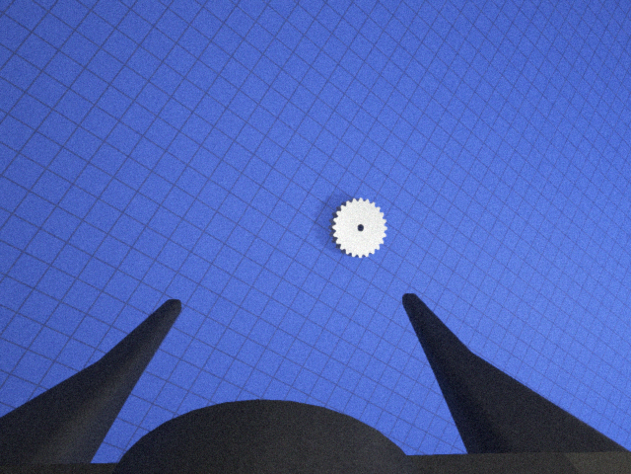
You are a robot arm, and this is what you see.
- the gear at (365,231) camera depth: 0.307 m
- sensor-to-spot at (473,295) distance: 0.358 m
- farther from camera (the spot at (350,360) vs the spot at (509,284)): The spot at (509,284)
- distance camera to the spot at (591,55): 0.407 m
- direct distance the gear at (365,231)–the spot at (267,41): 0.168 m
